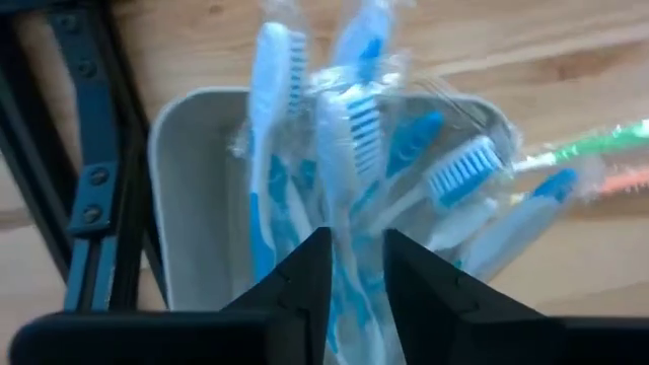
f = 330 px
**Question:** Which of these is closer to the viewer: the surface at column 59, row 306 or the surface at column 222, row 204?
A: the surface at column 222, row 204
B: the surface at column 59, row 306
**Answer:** A: the surface at column 222, row 204

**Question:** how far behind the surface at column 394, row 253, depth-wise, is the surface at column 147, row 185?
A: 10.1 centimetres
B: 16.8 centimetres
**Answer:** A: 10.1 centimetres

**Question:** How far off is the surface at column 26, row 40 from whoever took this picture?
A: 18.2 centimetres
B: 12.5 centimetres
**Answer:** A: 18.2 centimetres

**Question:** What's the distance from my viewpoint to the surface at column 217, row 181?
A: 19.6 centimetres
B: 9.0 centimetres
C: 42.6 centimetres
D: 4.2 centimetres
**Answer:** A: 19.6 centimetres

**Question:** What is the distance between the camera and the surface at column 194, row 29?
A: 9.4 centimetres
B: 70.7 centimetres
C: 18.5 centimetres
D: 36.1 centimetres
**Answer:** C: 18.5 centimetres

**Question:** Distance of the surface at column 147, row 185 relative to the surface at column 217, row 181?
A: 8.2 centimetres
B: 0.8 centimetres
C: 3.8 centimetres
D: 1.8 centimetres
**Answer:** C: 3.8 centimetres

